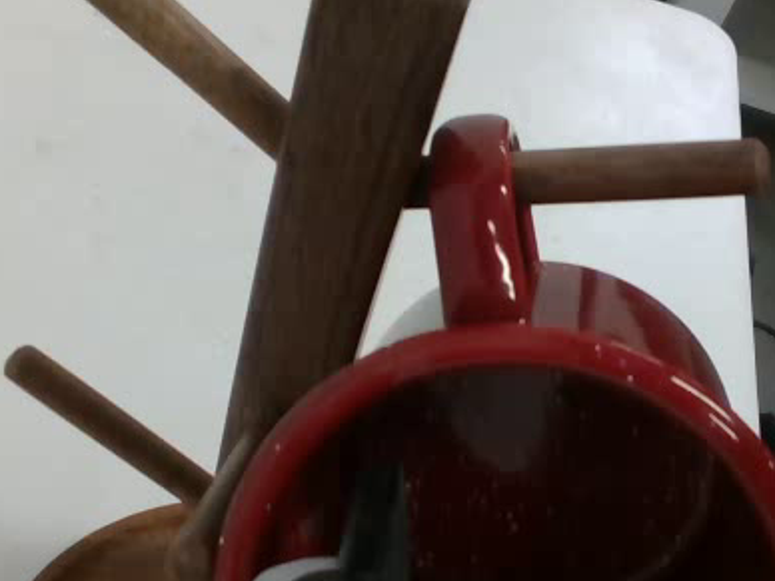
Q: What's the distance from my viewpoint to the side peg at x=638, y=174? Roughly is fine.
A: ~200 millimetres
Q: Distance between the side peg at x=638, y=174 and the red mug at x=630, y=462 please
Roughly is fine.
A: ~80 millimetres
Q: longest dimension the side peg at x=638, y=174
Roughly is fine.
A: ~42 millimetres
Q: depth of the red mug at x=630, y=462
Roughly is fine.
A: ~259 millimetres
